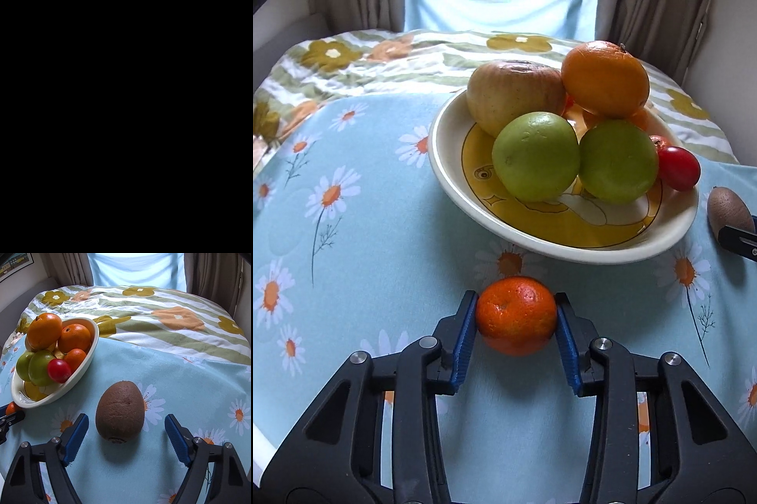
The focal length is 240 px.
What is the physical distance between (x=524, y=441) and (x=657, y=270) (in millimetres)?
136

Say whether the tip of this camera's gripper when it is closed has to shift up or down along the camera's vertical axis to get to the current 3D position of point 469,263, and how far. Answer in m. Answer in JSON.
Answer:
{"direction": "up", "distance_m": 0.019}

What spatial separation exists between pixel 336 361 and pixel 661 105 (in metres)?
0.920

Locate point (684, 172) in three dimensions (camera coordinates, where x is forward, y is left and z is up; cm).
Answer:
(11.6, -11.6, 5.0)

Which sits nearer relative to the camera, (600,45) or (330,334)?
(600,45)

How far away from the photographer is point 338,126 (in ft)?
0.656

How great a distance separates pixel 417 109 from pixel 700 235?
0.296 m

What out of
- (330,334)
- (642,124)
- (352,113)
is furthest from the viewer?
(352,113)

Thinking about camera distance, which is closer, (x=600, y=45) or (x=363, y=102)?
(x=600, y=45)

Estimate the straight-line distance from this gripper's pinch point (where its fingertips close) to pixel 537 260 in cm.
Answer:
2.6

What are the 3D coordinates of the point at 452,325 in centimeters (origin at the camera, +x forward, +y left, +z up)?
(9.2, 2.1, -3.0)

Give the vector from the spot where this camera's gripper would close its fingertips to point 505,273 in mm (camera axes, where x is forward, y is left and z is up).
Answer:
(5, 6, 14)

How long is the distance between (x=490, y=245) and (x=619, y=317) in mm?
90

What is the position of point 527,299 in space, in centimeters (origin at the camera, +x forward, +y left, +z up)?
(10.0, -1.0, -2.0)

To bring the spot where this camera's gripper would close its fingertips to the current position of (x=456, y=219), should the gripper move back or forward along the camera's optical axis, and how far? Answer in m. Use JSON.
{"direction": "forward", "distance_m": 0.019}

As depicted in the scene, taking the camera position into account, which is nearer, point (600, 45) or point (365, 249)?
point (600, 45)

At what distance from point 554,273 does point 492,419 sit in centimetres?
9.1

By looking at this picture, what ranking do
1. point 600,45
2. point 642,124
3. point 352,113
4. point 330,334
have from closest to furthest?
point 600,45, point 330,334, point 642,124, point 352,113

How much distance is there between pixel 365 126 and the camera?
0.645 ft

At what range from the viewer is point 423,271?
137 millimetres

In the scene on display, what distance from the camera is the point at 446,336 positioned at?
0.280 feet

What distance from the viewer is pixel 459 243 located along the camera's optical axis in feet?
0.475

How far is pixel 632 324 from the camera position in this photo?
0.125 m

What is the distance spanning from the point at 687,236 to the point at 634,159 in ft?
0.298

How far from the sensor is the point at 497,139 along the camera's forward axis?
0.122 meters

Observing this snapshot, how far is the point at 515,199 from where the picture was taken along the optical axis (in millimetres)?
150

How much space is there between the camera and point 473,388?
0.111m
